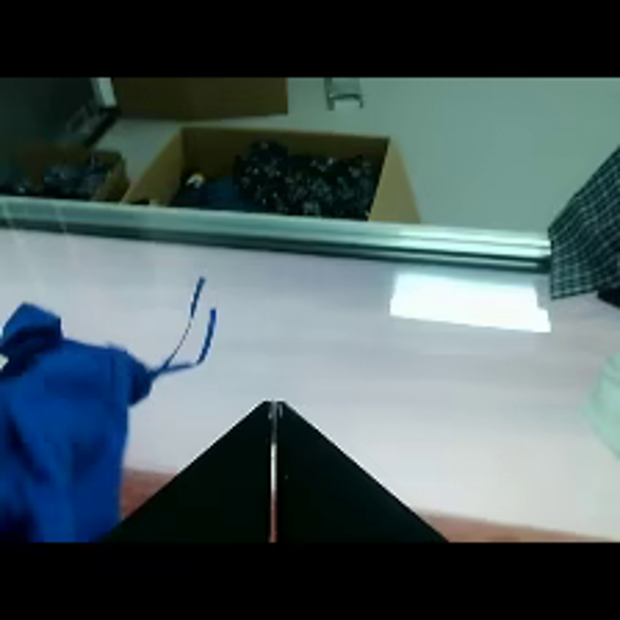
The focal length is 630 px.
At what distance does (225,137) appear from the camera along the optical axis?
166.9cm

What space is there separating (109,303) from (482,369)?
540 mm

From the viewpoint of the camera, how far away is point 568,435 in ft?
2.322

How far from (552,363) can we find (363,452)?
27.2 cm

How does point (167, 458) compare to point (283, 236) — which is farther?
point (283, 236)

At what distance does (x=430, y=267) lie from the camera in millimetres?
956

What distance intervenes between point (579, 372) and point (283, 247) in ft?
1.552

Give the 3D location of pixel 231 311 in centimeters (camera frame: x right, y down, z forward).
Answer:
(-5.5, -4.5, 91.8)

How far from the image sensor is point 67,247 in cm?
107.9

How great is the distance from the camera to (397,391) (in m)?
0.778

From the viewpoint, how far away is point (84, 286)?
994mm

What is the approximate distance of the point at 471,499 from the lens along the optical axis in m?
0.661

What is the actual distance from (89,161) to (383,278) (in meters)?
0.954

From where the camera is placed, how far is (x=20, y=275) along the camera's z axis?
3.376 ft

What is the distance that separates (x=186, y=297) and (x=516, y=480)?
519 mm

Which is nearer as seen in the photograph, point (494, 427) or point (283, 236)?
point (494, 427)

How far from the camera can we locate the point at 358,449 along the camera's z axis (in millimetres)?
718

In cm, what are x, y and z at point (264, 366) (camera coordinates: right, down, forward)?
(-0.6, 3.2, 82.8)

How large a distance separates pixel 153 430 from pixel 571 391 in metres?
0.498

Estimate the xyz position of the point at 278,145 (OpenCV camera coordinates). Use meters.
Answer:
(0.024, -0.515, 1.661)
